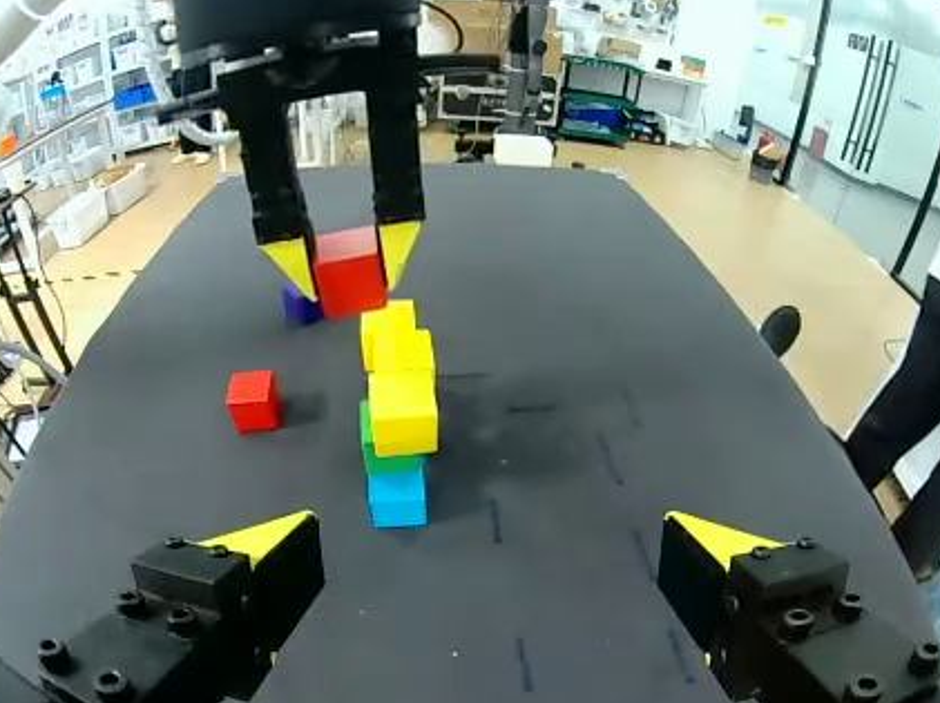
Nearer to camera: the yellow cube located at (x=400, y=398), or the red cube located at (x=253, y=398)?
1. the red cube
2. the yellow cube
2
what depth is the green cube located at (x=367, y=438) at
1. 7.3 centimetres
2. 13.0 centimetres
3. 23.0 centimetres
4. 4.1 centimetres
3
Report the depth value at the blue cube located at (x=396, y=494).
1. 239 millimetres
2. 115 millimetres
1
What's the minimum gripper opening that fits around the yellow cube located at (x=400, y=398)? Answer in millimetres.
29 millimetres.
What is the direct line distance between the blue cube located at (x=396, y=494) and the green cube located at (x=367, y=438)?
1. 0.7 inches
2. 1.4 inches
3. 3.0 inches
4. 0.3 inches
2
